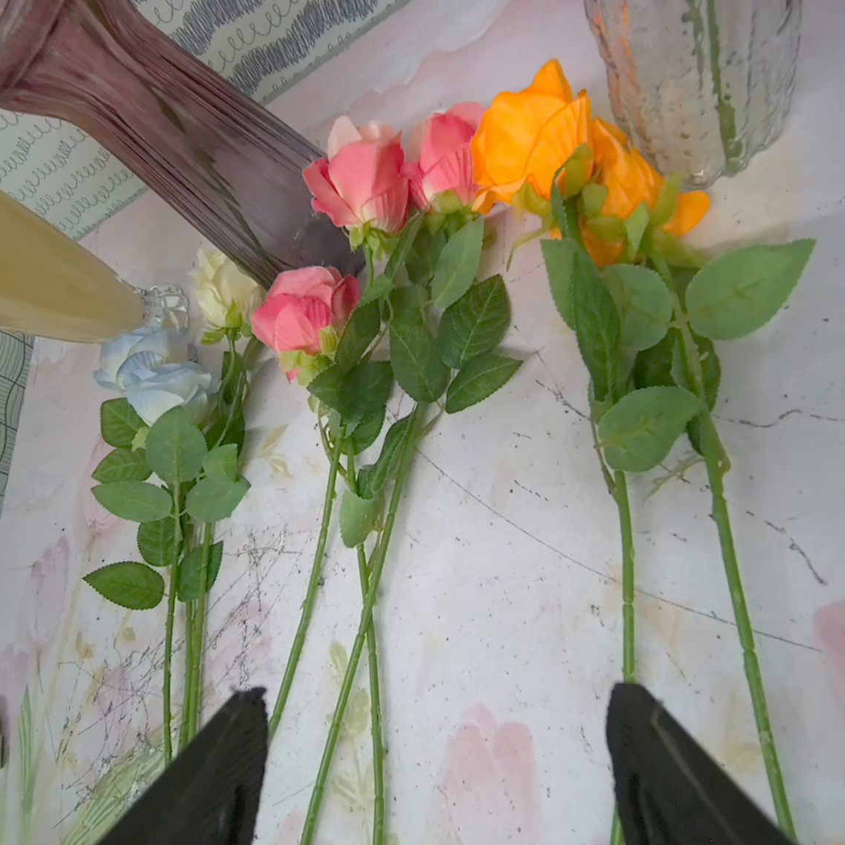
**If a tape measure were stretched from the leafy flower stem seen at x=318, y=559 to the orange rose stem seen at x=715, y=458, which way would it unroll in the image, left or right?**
Right.

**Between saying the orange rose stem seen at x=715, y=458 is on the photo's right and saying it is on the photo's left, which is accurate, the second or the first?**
The first.

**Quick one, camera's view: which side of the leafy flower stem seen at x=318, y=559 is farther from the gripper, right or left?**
Left.

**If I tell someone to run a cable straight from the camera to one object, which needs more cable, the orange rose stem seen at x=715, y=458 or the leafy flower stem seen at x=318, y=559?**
The leafy flower stem.

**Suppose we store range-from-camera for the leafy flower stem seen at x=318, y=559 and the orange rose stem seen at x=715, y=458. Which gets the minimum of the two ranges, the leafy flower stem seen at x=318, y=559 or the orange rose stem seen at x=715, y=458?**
The orange rose stem.

